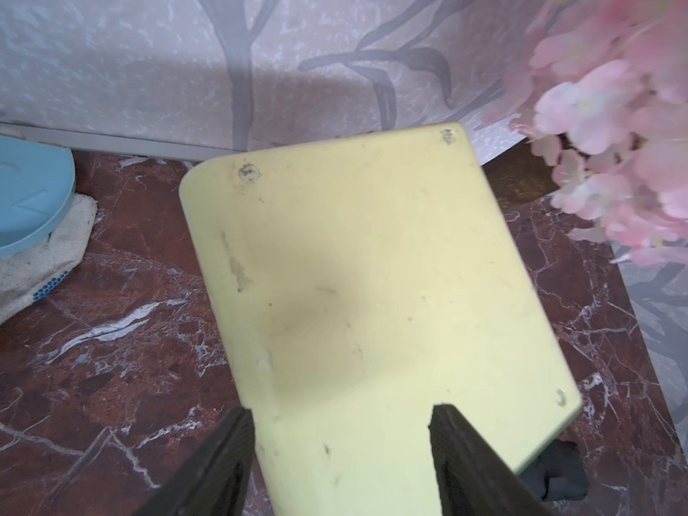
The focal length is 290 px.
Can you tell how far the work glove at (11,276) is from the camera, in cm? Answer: approx. 26.9 cm
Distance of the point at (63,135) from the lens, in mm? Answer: approx. 338 mm
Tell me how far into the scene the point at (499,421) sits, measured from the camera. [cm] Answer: approx. 15.8 cm
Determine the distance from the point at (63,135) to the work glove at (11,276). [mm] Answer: approx. 168 mm
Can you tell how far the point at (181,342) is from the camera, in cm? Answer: approx. 31.0 cm
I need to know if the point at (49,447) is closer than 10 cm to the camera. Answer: no
